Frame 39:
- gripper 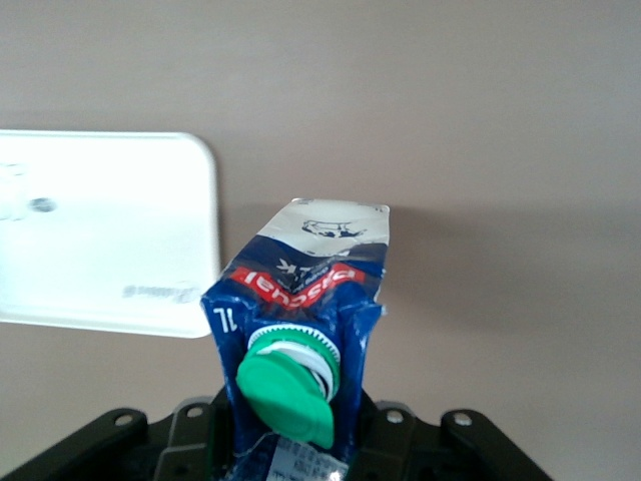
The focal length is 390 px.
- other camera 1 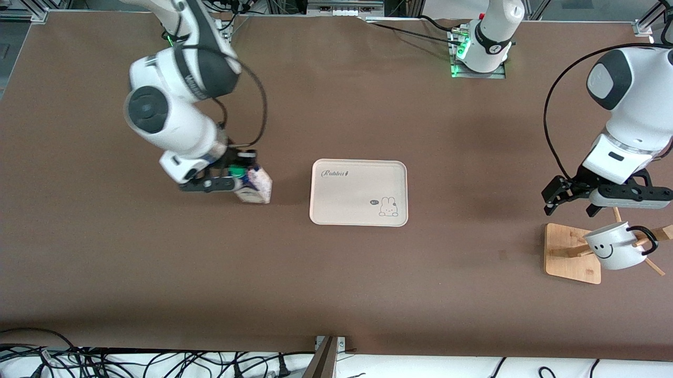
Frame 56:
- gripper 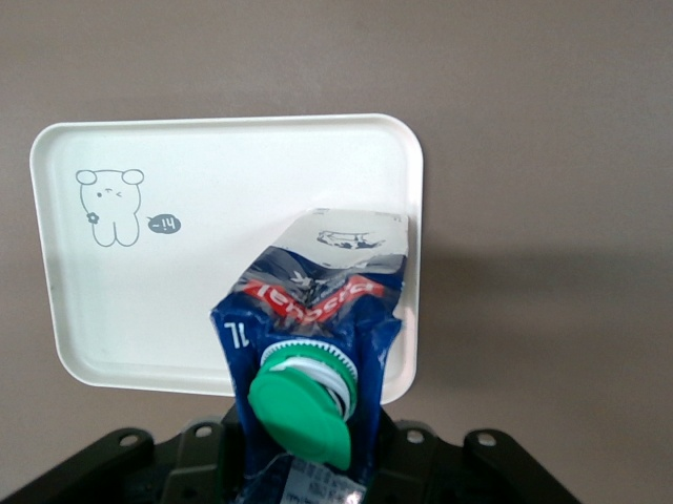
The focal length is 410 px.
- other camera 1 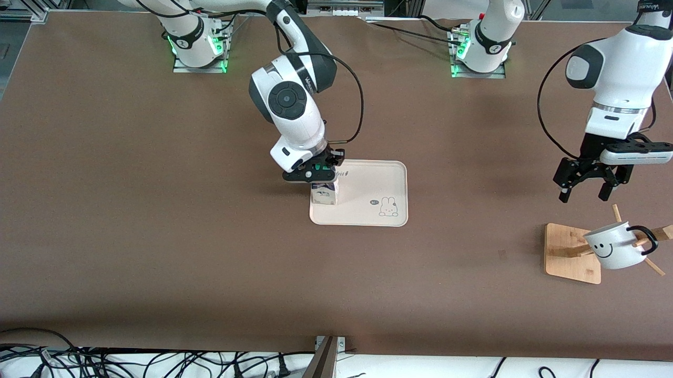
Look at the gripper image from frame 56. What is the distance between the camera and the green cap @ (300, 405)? The depth is 10.7 cm.
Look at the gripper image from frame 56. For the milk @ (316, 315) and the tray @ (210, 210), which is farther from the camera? It's the tray.
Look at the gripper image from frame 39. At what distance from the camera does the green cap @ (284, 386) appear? Maybe 10.1 cm.
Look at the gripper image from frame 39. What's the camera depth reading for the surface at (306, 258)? The depth is 14.8 cm.
